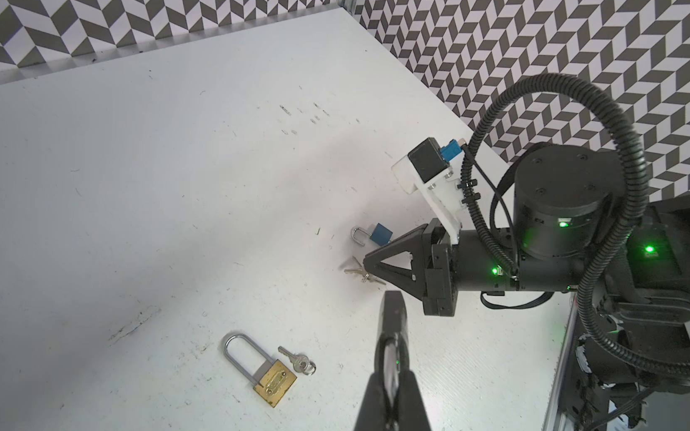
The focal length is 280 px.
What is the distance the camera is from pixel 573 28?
43.4 centimetres

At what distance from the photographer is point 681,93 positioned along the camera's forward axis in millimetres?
377

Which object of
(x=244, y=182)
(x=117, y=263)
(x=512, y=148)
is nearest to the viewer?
(x=117, y=263)

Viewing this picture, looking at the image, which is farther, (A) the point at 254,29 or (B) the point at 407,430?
(A) the point at 254,29

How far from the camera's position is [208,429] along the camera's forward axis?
251 millimetres

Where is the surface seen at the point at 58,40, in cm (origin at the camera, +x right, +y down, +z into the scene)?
(-33.4, -19.2, 40.0)

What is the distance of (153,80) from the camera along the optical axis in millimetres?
411

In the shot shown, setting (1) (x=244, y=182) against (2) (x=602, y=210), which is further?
(1) (x=244, y=182)

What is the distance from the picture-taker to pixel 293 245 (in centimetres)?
34.9

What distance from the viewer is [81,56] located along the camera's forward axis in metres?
0.42

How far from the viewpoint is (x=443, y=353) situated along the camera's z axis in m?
0.33

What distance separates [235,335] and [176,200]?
0.16m

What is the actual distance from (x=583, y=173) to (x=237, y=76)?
45.7 cm

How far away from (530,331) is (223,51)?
1.990 ft

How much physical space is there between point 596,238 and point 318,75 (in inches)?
18.39

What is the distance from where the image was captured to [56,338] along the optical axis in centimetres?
26.2

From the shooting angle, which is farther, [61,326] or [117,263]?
[117,263]

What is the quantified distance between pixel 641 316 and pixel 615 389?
1.012 feet

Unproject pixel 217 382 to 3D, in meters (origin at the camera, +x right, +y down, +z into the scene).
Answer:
(-0.114, 0.144, 0.269)

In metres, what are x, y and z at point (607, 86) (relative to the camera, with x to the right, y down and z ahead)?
(0.456, -0.214, 0.436)

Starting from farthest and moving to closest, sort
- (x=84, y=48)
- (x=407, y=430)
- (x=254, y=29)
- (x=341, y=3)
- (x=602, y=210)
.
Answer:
(x=341, y=3) → (x=254, y=29) → (x=84, y=48) → (x=602, y=210) → (x=407, y=430)

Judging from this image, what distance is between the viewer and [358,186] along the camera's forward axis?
41.7 cm

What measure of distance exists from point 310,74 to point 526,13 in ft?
1.28
